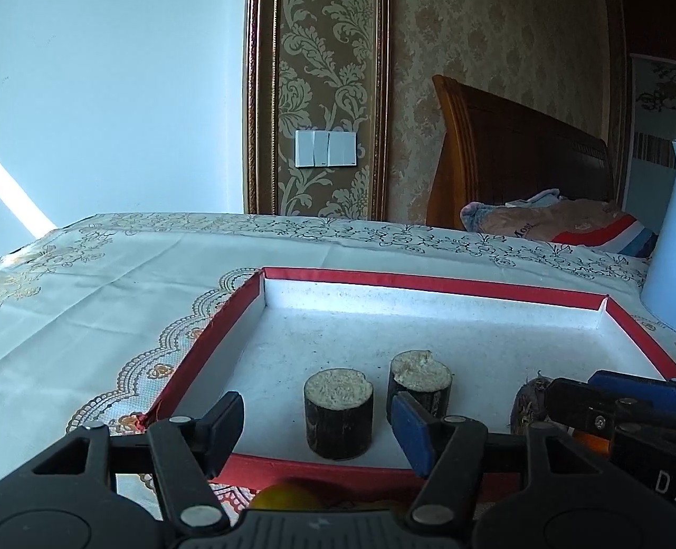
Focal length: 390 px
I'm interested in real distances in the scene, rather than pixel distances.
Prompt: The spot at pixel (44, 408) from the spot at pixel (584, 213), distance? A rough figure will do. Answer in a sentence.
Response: The actual distance between the spot at pixel (44, 408) and the spot at pixel (584, 213) is close to 1.69 meters.

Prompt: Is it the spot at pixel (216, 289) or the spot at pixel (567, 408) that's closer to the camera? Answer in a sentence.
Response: Checking the spot at pixel (216, 289) against the spot at pixel (567, 408), the one with less depth is the spot at pixel (567, 408).

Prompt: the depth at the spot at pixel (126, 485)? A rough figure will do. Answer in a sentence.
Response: The distance between the lens and the spot at pixel (126, 485) is 0.15 meters.

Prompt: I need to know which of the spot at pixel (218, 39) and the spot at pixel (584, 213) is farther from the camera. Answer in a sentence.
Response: Comparing the spot at pixel (218, 39) with the spot at pixel (584, 213), the object at greater depth is the spot at pixel (584, 213).

